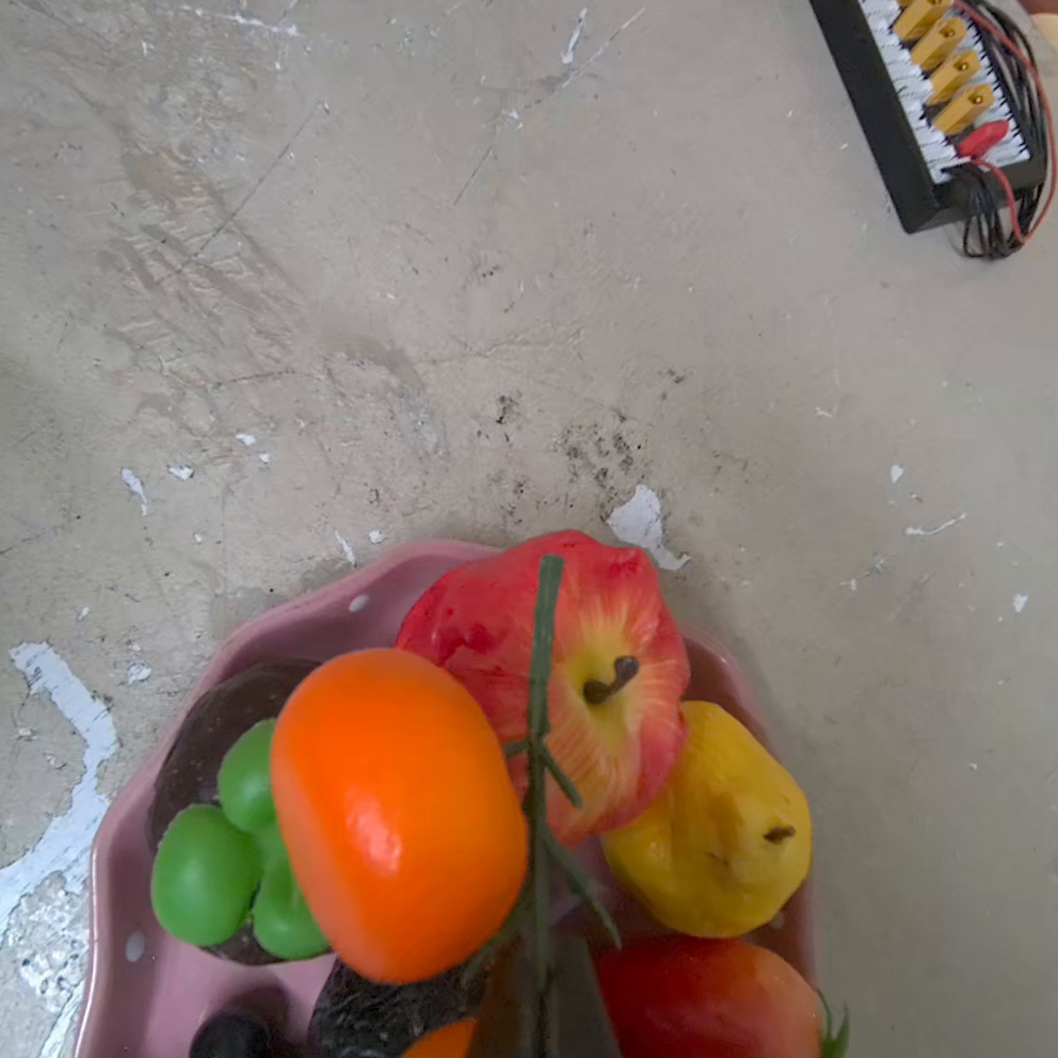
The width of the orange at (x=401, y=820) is 3.1 centimeters.
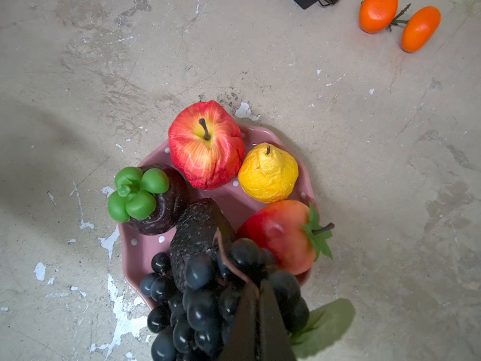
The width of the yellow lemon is 5.0 centimeters.
